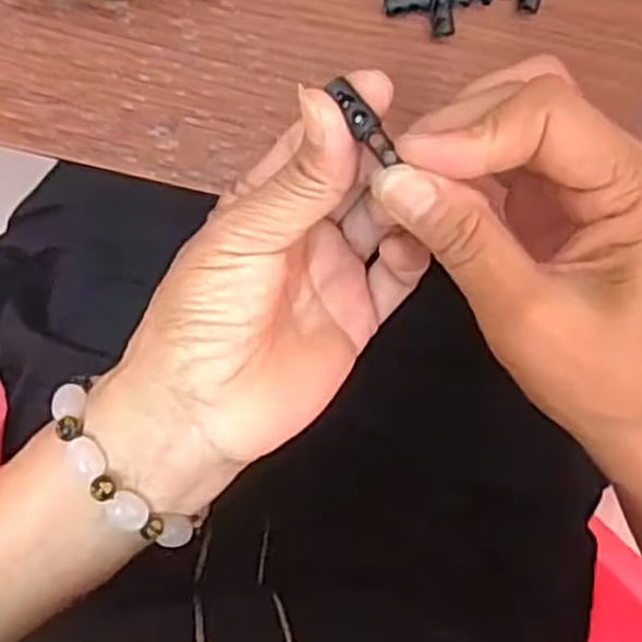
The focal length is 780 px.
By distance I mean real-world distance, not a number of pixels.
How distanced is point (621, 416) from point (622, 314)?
0.033m

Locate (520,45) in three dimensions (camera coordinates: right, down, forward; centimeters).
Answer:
(8.6, -12.0, 32.9)

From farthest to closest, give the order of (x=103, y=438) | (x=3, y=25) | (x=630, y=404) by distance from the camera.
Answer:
1. (x=3, y=25)
2. (x=103, y=438)
3. (x=630, y=404)

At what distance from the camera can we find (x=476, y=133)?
209 millimetres

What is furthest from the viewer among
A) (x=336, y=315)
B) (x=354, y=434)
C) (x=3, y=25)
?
(x=354, y=434)

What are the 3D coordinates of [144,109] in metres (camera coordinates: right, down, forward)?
(-0.075, -0.090, 0.330)

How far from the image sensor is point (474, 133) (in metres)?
0.209

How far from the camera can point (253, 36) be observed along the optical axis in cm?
32.7

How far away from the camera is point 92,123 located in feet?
1.075

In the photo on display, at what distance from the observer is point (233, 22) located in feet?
1.067

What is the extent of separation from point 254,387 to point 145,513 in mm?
53

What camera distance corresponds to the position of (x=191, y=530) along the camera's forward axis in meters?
0.267

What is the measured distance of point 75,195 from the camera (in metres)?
0.440

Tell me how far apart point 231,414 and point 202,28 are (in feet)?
0.567

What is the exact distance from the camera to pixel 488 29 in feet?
1.075

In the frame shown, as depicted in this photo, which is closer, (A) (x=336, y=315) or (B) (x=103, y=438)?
(B) (x=103, y=438)

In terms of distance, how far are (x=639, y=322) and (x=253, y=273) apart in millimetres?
113

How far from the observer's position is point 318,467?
0.418 meters

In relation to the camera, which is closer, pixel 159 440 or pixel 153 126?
pixel 159 440

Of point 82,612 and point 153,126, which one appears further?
point 153,126

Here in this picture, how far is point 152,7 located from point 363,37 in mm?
89

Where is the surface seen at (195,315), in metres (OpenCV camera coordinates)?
(-0.037, -0.002, 0.234)

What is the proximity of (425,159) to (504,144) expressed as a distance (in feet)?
0.072
